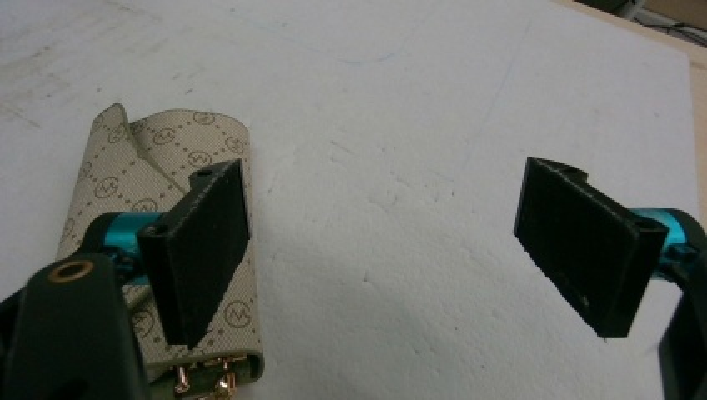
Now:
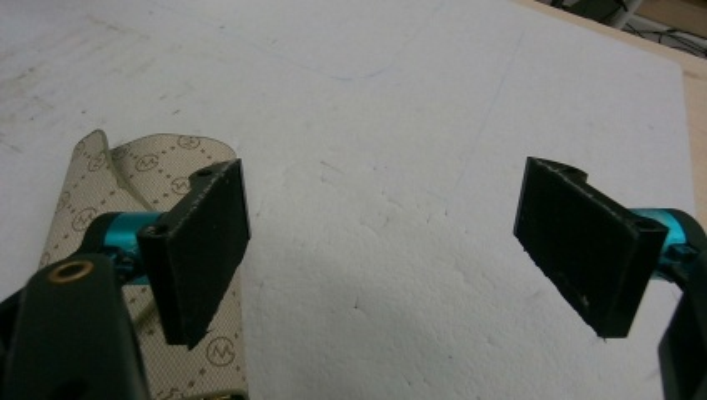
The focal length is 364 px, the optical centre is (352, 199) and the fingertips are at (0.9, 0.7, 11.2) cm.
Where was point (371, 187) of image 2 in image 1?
[379, 167]
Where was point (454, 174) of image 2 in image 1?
[461, 156]
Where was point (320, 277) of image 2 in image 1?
[331, 251]
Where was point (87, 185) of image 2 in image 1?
[108, 156]
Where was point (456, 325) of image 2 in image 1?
[461, 299]
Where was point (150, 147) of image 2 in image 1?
[167, 122]
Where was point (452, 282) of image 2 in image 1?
[459, 258]
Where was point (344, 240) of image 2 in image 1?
[353, 217]
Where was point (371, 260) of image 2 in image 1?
[379, 236]
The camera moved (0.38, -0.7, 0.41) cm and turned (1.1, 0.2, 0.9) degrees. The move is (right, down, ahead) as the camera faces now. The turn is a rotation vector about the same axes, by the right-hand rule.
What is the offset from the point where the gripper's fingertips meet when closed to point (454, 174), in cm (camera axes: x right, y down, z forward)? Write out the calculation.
In image 1: (461, 156)
Lens distortion: small
Corrected for the turn = (461, 156) rotated by (-1.1, -0.2, -0.9) degrees = (459, 161)
Disparity in y = 161 − 174 = -13 px
Pixels from centre = 161 − 199 = -38 px
Depth = (focal length × move down − pixels from centre × move ahead) ÷ disparity = (364 × (-0.7) − (-38) × 0.41) ÷ (-13) = (-254.8 − (-15.58)) ÷ (-13) = -239.22 ÷ (-13) = 18.4 cm
Right of the camera = (x − centre x) × depth ÷ focal length = (454 − 352) × 18.4 ÷ 364 = 5.2 cm
Down from the camera = (y − centre y) × depth ÷ focal length = (174 − 199) × 18.4 ÷ 364 = -1.3 cm
From the fingertips = (right, down, depth) − fingertips = (5.2, -1.3, 18.4) − (0.9, 0.7, 11.2) = (4.3, -2.0, 7.2) cm
Is that point where the fingertips would close? no
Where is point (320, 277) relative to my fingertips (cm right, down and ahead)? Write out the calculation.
In image 1: (331, 251)
Lens distortion: small
Corrected for the turn = (331, 251) rotated by (-1.1, -0.2, -0.9) degrees = (331, 258)
Disparity in y = 258 − 277 = -19 px
Pixels from centre = 258 − 199 = 59 px
Depth = (focal length × move down − pixels from centre × move ahead) ÷ disparity = (364 × (-0.7) − 59 × 0.41) ÷ (-19) = (-254.8 − 24.19) ÷ (-19) = -278.99 ÷ (-19) = 14.7 cm
Right of the camera = (x − centre x) × depth ÷ focal length = (320 − 352) × 14.7 ÷ 364 = -1.3 cm
Down from the camera = (y − centre y) × depth ÷ focal length = (277 − 199) × 14.7 ÷ 364 = 3.1 cm
From the fingertips = (right, down, depth) − fingertips = (-1.3, 3.1, 14.7) − (0.9, 0.7, 11.2) = (-2.2, 2.4, 3.5) cm
Is that point where the fingertips would close? no
